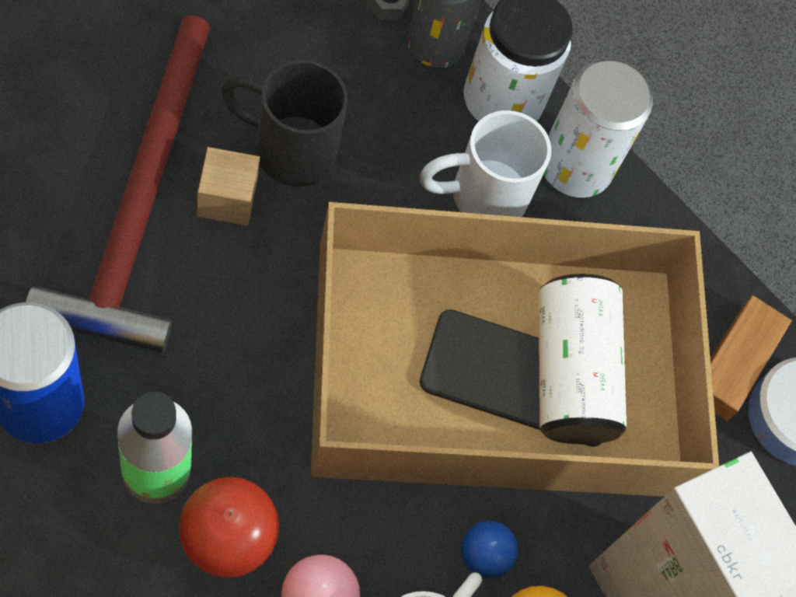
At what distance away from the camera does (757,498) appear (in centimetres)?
91.5

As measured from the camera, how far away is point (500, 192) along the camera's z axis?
3.782 ft

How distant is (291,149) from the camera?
1.145 m

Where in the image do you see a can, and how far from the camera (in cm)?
[581,360], 108.4 cm

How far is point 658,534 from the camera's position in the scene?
959 mm

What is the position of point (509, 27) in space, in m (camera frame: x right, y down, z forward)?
(0.090, -0.219, 1.153)

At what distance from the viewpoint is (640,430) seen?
1.149 metres

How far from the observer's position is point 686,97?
2121 millimetres

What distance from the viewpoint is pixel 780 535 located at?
2.974ft

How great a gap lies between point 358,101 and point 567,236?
0.751ft

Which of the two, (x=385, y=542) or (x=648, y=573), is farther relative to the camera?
(x=385, y=542)

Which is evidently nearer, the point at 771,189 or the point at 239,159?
the point at 239,159

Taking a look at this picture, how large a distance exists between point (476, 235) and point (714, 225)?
96.8cm

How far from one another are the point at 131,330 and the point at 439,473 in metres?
0.261

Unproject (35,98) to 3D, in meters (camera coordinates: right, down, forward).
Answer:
(-0.305, -0.168, 1.198)

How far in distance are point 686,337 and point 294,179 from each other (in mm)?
347

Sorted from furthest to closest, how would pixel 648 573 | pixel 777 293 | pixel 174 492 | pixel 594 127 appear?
pixel 777 293 → pixel 594 127 → pixel 174 492 → pixel 648 573

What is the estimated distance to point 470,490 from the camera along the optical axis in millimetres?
1111
